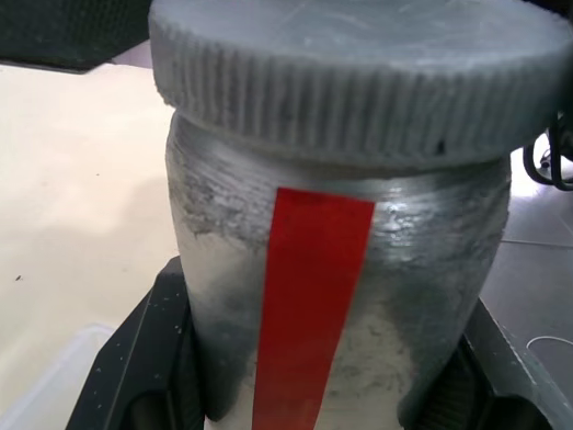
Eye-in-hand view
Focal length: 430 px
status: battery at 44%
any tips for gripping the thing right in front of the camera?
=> grip it firmly around the body below the lid and keep it upright in case it isn't sealed tightly.
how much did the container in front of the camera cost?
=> i can't tell its price from a photo.
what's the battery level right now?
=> it's at 44%.
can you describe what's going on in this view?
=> a silvery container with a ridged grey lid and a red stripe down its side fills the middle of the view, with dark gripper parts on either side of it. behind it there's a pale cream surface on the left and a darker grey floor on the right, with something black and looped near the right edge.
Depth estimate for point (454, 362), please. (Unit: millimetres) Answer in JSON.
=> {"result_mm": 65}
